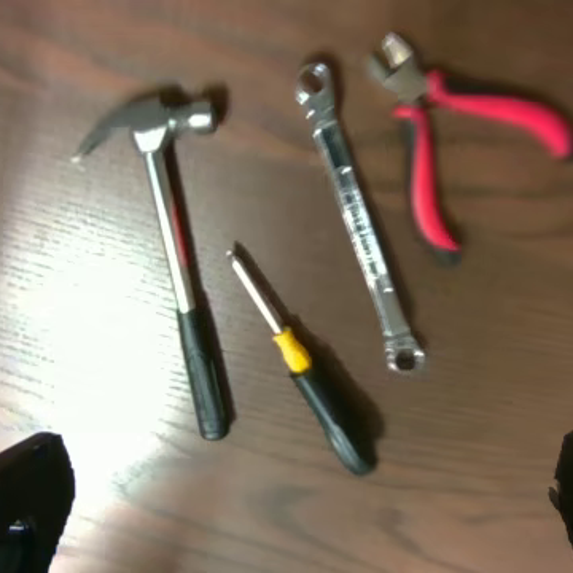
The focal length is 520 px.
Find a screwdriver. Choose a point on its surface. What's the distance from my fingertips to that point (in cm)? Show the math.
Where the fingertips would meet: pixel (303, 474), depth ≈ 9.5 cm
Screwdriver: pixel (331, 411), depth ≈ 27.9 cm
Forward = object depth − fingertip depth = 27.9 − 9.5 = 18.4 cm
Right of the fingertips ≈ 1.5 cm
Down from the fingertips ≈ 3.4 cm
Total distance = √(forward² + right² + down²) = √(18.4² + 1.5² + 3.4²) = 18.8 cm
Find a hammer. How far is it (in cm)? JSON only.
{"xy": [158, 120], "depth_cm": 22.8}
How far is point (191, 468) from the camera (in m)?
0.312
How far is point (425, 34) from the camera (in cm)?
22.7
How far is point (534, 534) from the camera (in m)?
0.334
